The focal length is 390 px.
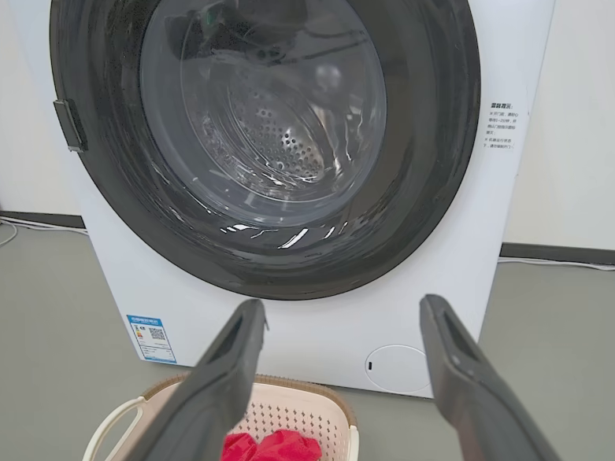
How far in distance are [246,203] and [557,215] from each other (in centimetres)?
96.9

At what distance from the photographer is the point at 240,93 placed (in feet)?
1.797

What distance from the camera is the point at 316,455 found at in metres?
0.513

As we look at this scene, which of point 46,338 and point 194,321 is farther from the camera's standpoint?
point 46,338

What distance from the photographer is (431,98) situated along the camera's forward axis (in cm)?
44.4

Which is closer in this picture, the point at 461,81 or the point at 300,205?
the point at 461,81

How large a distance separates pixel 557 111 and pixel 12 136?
174.2 centimetres

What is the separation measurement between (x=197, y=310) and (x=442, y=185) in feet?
1.540

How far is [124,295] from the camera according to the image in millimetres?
730

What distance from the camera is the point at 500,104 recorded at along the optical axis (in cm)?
43.4

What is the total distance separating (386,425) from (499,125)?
49.7cm

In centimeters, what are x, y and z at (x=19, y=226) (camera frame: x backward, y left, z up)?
(-161.1, 114.4, 1.4)

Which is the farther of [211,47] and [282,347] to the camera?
[282,347]

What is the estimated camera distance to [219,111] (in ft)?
1.843

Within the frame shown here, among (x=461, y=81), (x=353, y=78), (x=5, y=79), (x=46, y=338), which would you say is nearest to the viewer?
(x=461, y=81)

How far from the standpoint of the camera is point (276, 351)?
0.682 metres

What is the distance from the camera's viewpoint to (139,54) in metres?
0.518

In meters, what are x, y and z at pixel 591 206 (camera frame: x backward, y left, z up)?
(-1.060, -0.819, 0.073)

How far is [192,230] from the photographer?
0.600 m

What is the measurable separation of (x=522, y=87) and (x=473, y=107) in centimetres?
5.7

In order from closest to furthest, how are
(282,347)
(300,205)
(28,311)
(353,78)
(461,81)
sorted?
(461,81) < (353,78) < (300,205) < (282,347) < (28,311)

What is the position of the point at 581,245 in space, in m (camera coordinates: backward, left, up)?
(-1.112, -0.834, -0.043)

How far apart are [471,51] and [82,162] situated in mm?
521
